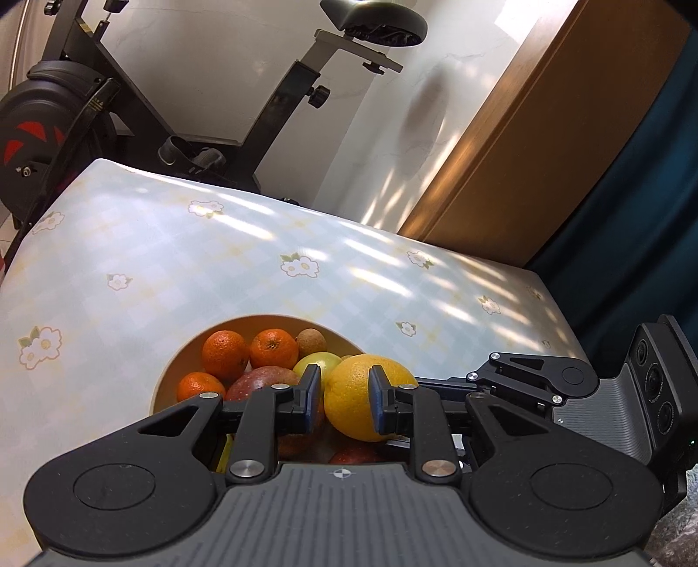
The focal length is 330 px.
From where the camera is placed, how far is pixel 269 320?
10.29 inches

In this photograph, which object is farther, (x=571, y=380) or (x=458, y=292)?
(x=458, y=292)

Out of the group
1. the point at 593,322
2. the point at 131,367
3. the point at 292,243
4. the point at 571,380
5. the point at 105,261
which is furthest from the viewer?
the point at 593,322

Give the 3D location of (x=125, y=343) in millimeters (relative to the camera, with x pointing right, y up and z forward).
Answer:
(-176, -40, 215)

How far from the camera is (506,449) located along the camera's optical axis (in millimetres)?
60

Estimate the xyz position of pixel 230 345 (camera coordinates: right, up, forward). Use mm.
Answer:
(-81, -36, 219)

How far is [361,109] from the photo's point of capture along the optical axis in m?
0.90

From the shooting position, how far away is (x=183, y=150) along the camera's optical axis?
0.52m

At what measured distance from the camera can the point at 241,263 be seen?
1.067 ft

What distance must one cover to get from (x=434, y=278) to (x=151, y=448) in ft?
1.46

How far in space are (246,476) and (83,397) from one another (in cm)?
21.1

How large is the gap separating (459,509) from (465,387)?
0.17m

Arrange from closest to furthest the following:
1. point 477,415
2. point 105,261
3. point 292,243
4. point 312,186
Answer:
point 477,415 < point 105,261 < point 292,243 < point 312,186

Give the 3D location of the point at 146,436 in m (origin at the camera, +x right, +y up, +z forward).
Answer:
(-0.047, -0.034, 0.061)

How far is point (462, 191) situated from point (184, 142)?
0.51 metres

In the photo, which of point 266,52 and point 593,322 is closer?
point 593,322

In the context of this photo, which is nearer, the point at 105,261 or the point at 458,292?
the point at 105,261

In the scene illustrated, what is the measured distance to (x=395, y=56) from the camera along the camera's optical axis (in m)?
0.73

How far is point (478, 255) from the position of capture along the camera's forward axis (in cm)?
62.7

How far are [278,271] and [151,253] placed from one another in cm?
13.8

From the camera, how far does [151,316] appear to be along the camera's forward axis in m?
0.24

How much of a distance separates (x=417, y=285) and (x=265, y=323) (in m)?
0.24

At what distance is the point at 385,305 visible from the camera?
378mm
